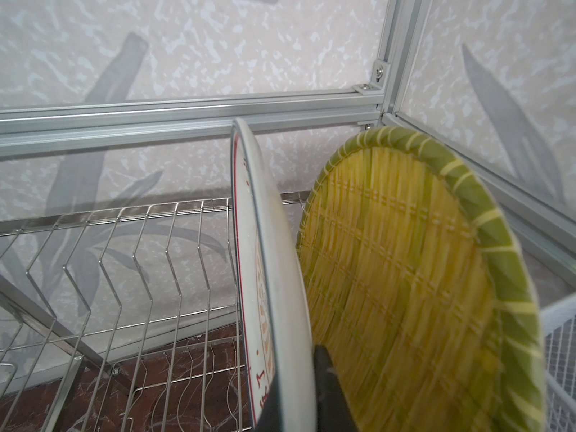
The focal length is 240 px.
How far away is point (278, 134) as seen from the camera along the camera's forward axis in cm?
32.6

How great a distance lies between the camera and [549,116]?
174 mm

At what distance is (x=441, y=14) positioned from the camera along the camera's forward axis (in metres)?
0.240

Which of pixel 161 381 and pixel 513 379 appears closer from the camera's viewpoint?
pixel 513 379

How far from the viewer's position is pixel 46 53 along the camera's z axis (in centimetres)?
22.4

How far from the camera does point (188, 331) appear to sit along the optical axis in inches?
19.00

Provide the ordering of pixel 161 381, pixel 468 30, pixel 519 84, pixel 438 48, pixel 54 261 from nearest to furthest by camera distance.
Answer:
pixel 519 84 < pixel 468 30 < pixel 438 48 < pixel 54 261 < pixel 161 381

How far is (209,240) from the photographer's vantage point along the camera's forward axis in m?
0.405

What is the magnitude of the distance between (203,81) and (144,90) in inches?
2.30

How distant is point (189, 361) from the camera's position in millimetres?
442

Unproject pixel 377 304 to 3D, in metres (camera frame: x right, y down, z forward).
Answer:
(0.052, 0.048, 0.137)

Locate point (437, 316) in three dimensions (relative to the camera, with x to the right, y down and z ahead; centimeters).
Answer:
(6.1, 3.8, 9.5)

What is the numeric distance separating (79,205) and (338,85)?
348 mm

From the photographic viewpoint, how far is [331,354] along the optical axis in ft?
0.558

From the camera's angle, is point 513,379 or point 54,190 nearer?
point 513,379

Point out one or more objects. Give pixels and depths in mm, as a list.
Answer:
- yellow plate (413, 280): 110 mm
- upright sunburst plate (264, 262): 73 mm

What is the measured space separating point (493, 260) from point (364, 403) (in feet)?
0.354

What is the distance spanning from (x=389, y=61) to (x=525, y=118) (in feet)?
0.490
